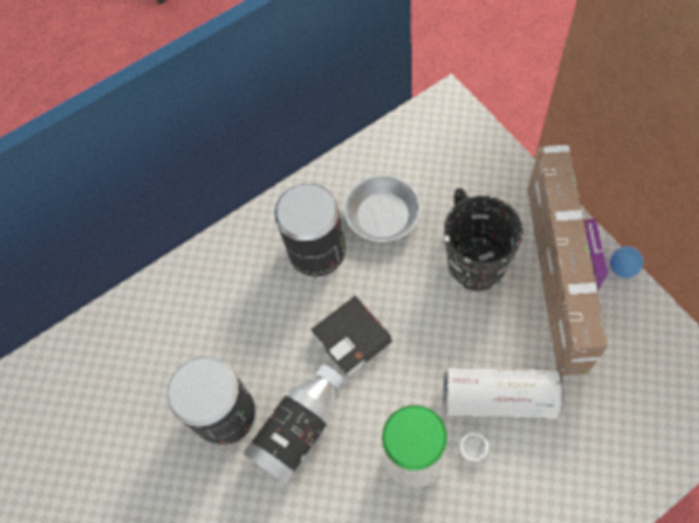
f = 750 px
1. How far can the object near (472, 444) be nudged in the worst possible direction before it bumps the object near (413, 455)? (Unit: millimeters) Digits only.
20
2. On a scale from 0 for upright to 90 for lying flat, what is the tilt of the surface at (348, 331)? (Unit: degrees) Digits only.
90
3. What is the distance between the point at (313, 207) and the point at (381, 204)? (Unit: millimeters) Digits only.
142
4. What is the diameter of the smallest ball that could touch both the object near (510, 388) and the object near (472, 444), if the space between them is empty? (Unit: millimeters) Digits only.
19
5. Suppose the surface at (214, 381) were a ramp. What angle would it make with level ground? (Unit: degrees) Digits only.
0
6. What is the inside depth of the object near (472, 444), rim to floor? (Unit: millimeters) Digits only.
12
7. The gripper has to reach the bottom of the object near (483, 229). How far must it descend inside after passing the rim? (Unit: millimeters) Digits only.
89
